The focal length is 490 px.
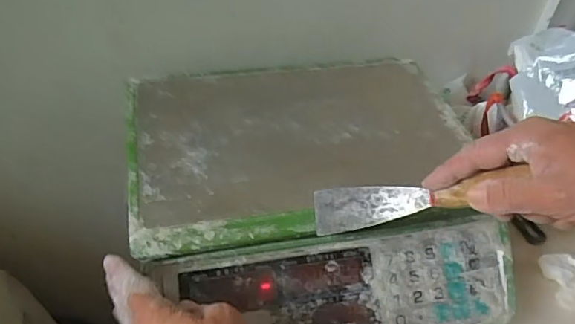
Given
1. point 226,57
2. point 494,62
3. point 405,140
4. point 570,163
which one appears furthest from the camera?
point 494,62

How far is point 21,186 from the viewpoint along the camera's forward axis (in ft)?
2.114

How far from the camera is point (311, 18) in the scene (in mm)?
593

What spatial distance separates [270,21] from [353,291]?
1.108 ft

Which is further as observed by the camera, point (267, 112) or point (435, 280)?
point (267, 112)

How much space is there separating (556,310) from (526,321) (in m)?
0.032

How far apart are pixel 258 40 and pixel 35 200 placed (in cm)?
37.0

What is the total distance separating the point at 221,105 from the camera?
0.495 metres

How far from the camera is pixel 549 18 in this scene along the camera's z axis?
63.5cm

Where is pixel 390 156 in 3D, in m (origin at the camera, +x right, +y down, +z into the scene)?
(0.096, -0.005, 0.456)

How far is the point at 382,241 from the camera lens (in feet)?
1.368

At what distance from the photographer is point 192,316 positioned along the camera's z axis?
30.1 centimetres

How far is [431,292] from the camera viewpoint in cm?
41.3

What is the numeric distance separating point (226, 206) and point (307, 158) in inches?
3.65

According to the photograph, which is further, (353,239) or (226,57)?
(226,57)

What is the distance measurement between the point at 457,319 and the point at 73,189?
52.0 centimetres

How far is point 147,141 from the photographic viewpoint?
1.472ft

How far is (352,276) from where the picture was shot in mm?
406

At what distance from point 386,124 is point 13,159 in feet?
1.513

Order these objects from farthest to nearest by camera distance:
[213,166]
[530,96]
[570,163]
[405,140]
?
[530,96], [405,140], [213,166], [570,163]

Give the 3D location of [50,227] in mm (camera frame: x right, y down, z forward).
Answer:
(-337, 94, 695)

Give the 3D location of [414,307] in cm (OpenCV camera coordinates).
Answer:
(10.7, 12.2, 40.8)

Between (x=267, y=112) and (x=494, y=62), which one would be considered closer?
(x=267, y=112)
